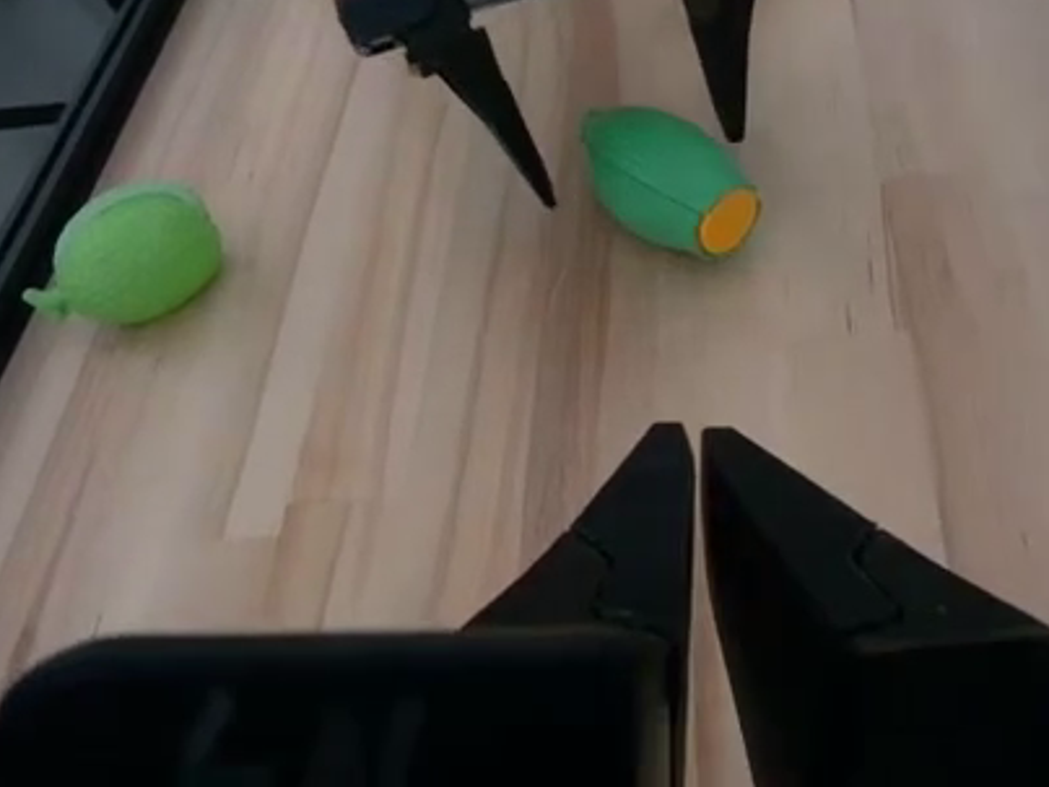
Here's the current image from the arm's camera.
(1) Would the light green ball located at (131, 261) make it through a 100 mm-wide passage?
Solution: Yes
